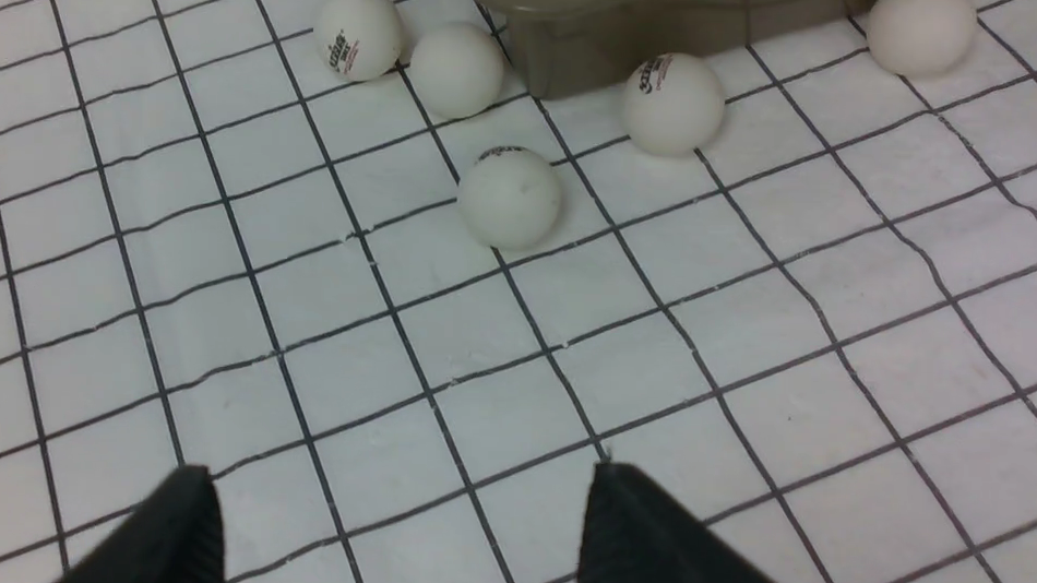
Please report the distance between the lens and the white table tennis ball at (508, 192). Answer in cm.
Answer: 37.0 centimeters
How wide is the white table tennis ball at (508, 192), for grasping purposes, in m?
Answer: 0.038 meters
